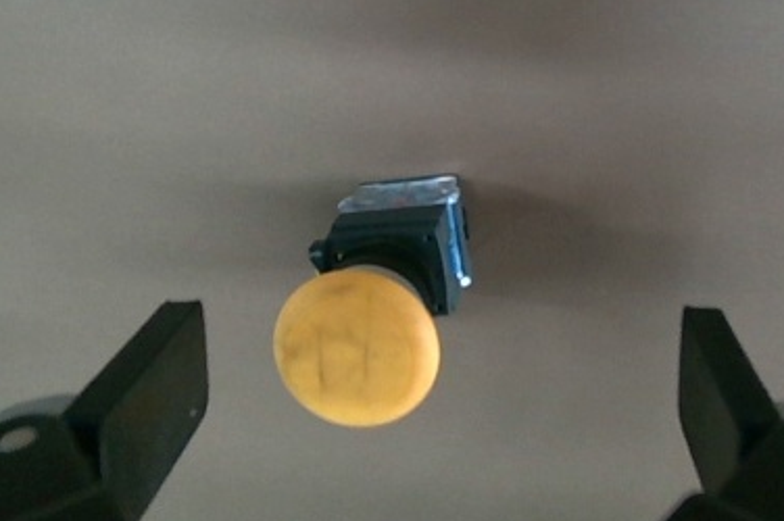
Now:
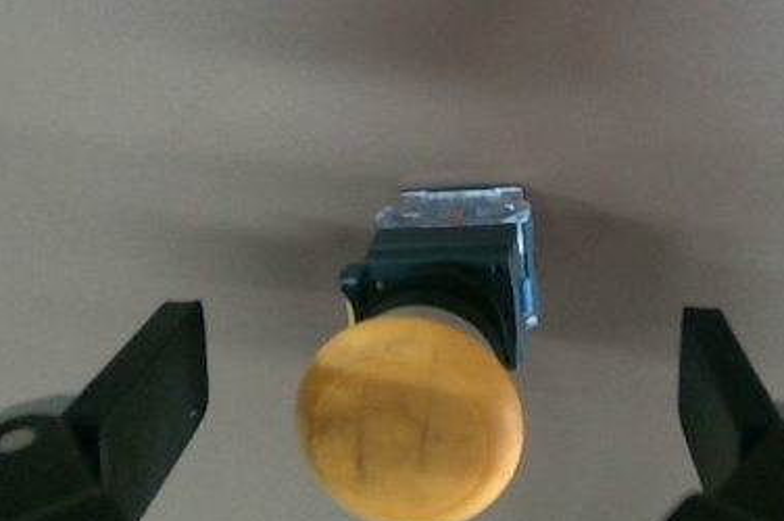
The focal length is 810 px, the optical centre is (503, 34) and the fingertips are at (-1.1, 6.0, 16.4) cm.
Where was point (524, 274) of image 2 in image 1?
[454, 242]
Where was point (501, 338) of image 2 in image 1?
[431, 290]
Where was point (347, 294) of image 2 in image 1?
[314, 262]
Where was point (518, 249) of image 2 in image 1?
[447, 223]
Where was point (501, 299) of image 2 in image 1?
[431, 260]
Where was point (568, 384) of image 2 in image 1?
[503, 333]
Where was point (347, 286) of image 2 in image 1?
[314, 257]
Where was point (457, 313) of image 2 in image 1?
[393, 270]
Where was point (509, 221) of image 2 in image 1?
[441, 202]
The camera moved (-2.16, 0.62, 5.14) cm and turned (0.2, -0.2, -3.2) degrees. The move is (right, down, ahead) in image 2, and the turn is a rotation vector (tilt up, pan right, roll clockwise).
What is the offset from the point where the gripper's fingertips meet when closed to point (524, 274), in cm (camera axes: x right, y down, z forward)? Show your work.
Same point in image 1: (454, 242)
Lens distortion: small
Without the rotation = (454, 242) rotated by (-0.2, 0.2, 3.2) degrees = (445, 242)
Parallax in x = 445 - 524 = -79 px
Pixels from centre = 445 - 503 = -58 px
Depth = (focal length · move right - pixels from centre · move ahead) / parallax = (810 · (-2.16) - (-58) · 5.14) / (-79) = (-1749.6 - (-298.12)) / (-79) = -1451.48 / (-79) = 18.4 cm
Right of the camera = (x - centre x) · depth / focal length = (524 - 503) · 18.4 / 810 = 0.5 cm
Down from the camera = (y - centre y) · depth / focal length = (274 - 34) · 18.4 / 810 = 5.5 cm
Offset = (right, down, depth) - fingertips = (0.5, 5.5, 18.4) - (-1.1, 6.0, 16.4) = (1.6, -0.5, 2.0) cm
Would closing now pinch that exact spot? no
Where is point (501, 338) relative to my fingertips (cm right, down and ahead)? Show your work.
Same point in image 1: (431, 290)
Lens distortion: small
Without the rotation = (431, 290) rotated by (-0.2, 0.2, 3.2) degrees = (420, 289)
Parallax in x = 420 - 501 = -81 px
Pixels from centre = 420 - 503 = -83 px
Depth = (focal length · move right - pixels from centre · move ahead) / parallax = (810 · (-2.16) - (-83) · 5.14) / (-81) = (-1749.6 - (-426.62)) / (-81) = -1322.98 / (-81) = 16.3 cm
Right of the camera = (x - centre x) · depth / focal length = (501 - 503) · 16.3 / 810 = 0.0 cm
Down from the camera = (y - centre y) · depth / focal length = (338 - 34) · 16.3 / 810 = 6.1 cm
Offset = (right, down, depth) - fingertips = (0.0, 6.1, 16.3) - (-1.1, 6.0, 16.4) = (1.1, 0.1, -0.1) cm
Would closing now pinch that exact spot? yes
